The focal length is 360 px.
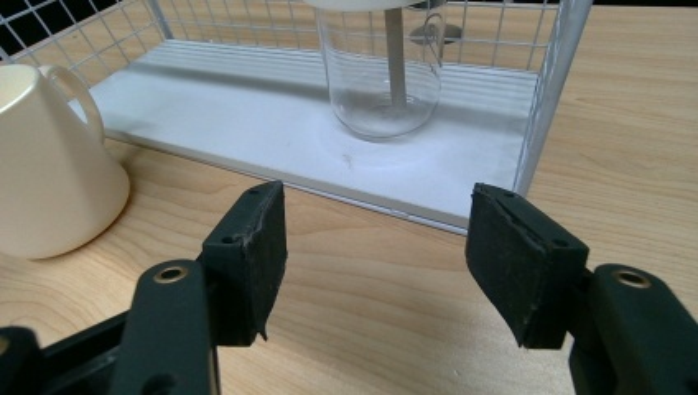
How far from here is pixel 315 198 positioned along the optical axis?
229mm

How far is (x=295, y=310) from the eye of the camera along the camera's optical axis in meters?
0.18

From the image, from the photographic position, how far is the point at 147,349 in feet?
0.16

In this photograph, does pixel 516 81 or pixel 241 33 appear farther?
pixel 241 33

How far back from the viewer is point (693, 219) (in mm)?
183

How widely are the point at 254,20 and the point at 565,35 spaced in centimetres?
42.4

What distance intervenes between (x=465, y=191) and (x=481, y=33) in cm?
22.5

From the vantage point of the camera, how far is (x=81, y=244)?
225 millimetres

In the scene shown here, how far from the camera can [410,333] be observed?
164 millimetres

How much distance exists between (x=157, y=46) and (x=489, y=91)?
355 mm

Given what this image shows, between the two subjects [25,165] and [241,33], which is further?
[241,33]

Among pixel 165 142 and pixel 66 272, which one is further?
pixel 165 142

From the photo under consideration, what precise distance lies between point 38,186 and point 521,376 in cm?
25.9

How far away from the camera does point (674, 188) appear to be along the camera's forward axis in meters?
0.20

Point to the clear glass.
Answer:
(379, 69)

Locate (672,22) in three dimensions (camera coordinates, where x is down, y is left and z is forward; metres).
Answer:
(-0.155, -0.287, 0.316)

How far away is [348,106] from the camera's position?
0.22m

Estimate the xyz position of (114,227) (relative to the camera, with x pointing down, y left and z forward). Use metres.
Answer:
(0.020, 0.155, 0.236)
